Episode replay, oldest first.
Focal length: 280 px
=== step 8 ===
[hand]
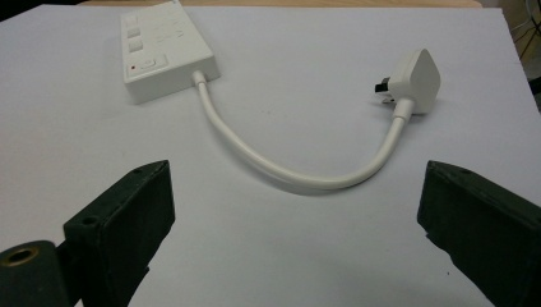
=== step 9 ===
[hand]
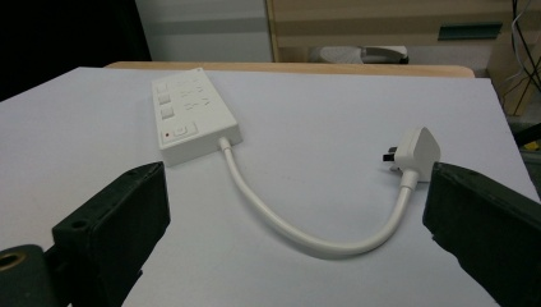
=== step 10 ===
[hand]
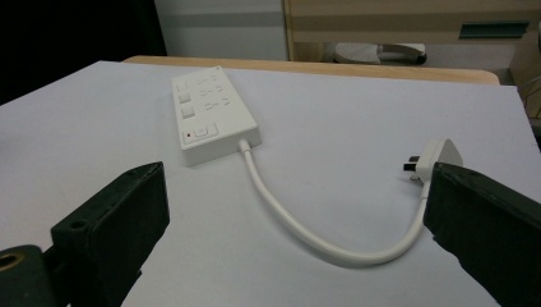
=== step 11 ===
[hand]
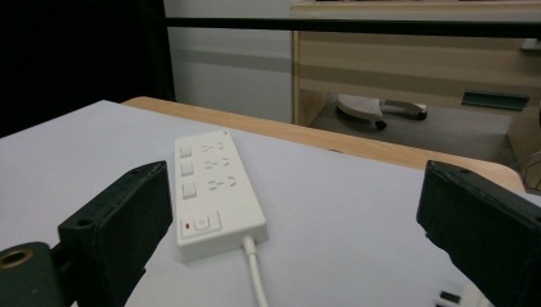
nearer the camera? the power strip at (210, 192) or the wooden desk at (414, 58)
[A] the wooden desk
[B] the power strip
[B] the power strip
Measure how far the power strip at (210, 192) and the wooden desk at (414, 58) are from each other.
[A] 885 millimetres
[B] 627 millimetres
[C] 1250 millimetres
[C] 1250 millimetres
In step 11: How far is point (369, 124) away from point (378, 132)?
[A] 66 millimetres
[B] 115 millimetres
[B] 115 millimetres
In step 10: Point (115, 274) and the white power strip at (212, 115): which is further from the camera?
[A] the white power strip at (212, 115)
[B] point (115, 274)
[A] the white power strip at (212, 115)
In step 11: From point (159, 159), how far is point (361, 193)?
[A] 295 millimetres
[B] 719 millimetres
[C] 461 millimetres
[A] 295 millimetres
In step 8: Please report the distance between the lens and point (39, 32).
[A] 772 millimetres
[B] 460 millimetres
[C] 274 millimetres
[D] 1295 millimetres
[B] 460 millimetres
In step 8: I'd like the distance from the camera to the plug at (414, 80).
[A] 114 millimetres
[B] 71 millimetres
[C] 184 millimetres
[C] 184 millimetres
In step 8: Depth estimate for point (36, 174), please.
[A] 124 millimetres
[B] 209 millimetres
[B] 209 millimetres
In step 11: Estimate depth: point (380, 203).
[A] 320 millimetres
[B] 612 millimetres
[A] 320 millimetres
